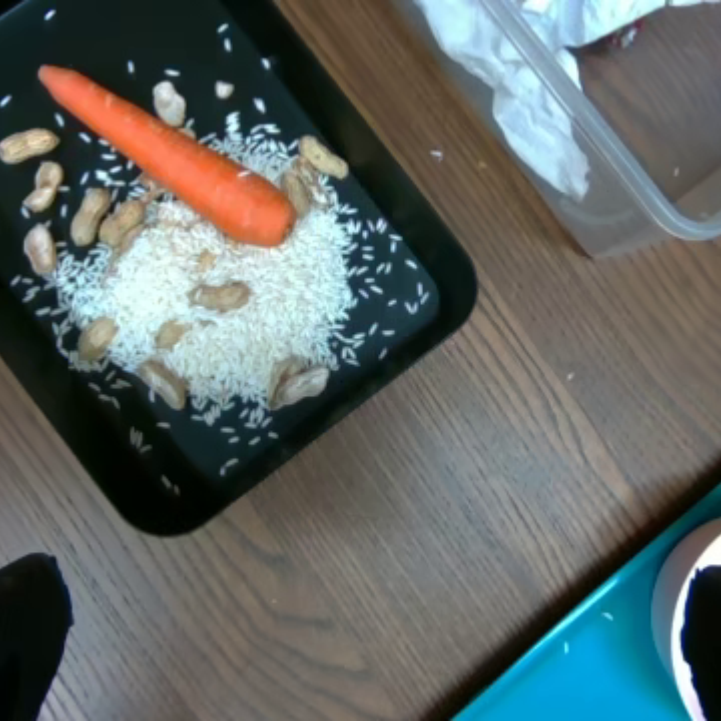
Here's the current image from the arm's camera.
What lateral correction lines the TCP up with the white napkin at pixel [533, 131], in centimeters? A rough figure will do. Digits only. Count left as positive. -8
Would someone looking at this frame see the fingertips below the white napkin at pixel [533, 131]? yes
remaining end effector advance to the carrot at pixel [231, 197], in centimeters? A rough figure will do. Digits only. 22
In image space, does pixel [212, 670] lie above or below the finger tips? below
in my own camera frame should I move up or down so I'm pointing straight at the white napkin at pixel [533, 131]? up
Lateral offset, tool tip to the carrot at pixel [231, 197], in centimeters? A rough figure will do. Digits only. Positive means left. 6
